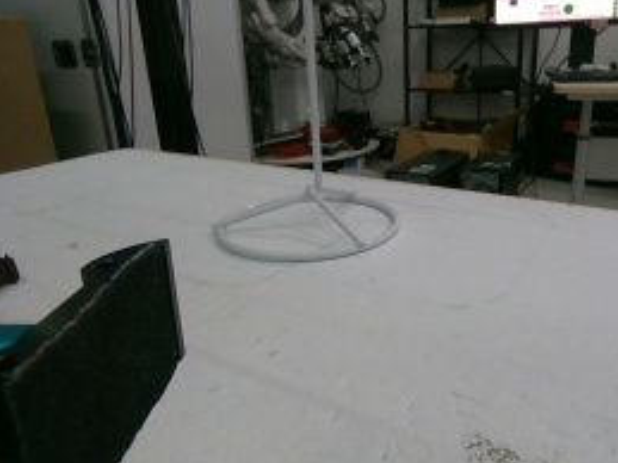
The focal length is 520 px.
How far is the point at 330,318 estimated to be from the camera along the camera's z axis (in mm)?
265

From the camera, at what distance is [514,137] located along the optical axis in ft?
8.586

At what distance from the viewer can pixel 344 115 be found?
293.8cm

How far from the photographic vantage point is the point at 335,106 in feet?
11.136

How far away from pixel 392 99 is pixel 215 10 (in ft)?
4.757

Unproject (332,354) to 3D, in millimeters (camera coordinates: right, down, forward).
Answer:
(11, 56, 234)

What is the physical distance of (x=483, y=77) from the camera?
105.94 inches

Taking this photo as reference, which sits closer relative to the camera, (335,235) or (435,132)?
(335,235)

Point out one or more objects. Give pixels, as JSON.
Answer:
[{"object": "white wire stand", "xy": [309, 220]}]

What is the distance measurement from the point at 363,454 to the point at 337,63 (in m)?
3.005

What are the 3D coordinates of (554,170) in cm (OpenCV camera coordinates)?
(123.5, -30.7, 248.4)

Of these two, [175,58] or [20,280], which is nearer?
[20,280]

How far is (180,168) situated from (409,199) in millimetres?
287

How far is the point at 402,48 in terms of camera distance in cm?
311.1

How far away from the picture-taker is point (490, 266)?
30.7cm

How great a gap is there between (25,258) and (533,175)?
2.567m

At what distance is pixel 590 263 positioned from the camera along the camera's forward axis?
298 mm

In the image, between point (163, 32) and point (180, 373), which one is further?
point (163, 32)
